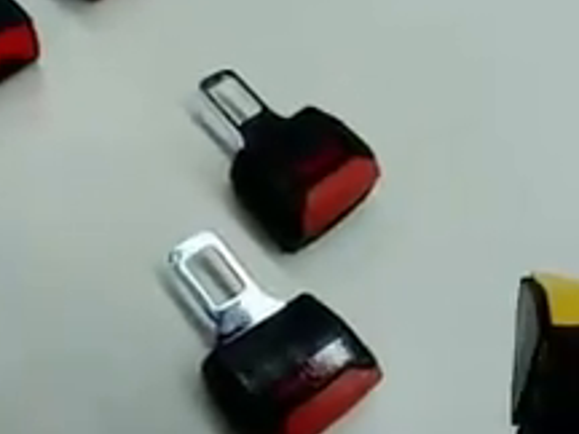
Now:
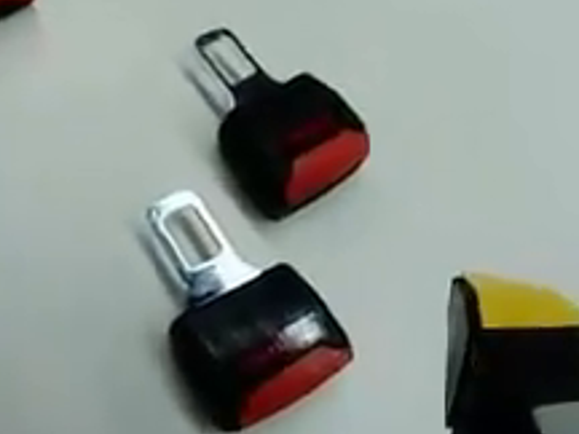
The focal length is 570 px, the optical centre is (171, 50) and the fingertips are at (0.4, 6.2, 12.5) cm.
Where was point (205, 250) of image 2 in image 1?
[228, 288]
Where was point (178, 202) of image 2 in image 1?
[198, 243]
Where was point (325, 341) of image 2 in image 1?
[354, 364]
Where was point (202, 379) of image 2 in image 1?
[238, 412]
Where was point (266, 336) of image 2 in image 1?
[297, 364]
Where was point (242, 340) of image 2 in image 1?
[275, 371]
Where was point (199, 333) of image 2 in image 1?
[232, 368]
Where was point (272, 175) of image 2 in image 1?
[286, 208]
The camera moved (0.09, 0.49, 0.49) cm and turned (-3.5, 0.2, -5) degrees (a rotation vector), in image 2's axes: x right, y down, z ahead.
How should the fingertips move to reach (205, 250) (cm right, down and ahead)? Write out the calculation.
In image 1: (228, 288)
Lens distortion: too large to triangulate
Depth ≈ 20.8 cm
Right of the camera ≈ 1.3 cm
Down from the camera ≈ 7.6 cm
From the fingertips = (right, down, depth) - fingertips = (1.3, 7.6, 20.8) - (0.4, 6.2, 12.5) = (0.9, 1.4, 8.3) cm
If I closed now, would that point be between the fingertips? no
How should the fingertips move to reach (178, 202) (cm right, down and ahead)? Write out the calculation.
In image 1: (198, 243)
Lens distortion: small
With the camera's turn undone = (198, 243) rotated by (3.5, -0.2, 5) degrees = (180, 206)
Disparity in y = 206 - 202 = 4 px, too small to triangulate
Depth ≈ 22.1 cm
Right of the camera = (x - centre x) · depth / focal length = (178 - 171) · 22.1 / 570 = 0.3 cm
Down from the camera = (y - centre y) · depth / focal length = (202 - 50) · 22.1 / 570 = 5.9 cm
From the fingertips = (right, down, depth) - fingertips = (0.3, 5.9, 22.1) - (0.4, 6.2, 12.5) = (-0.1, -0.3, 9.6) cm
If I closed now, would that point be between the fingertips? no
